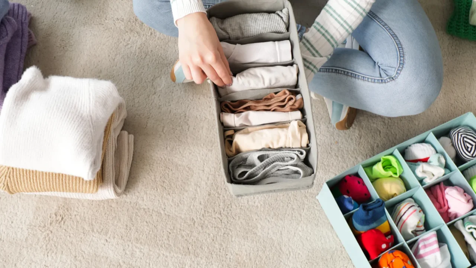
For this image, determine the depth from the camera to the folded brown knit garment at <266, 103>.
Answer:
around 72.4 cm
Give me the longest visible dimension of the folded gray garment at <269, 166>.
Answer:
around 13.2 cm
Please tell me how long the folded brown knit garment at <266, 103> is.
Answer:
around 13.4 cm
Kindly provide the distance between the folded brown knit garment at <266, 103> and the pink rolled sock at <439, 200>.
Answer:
around 47.9 cm
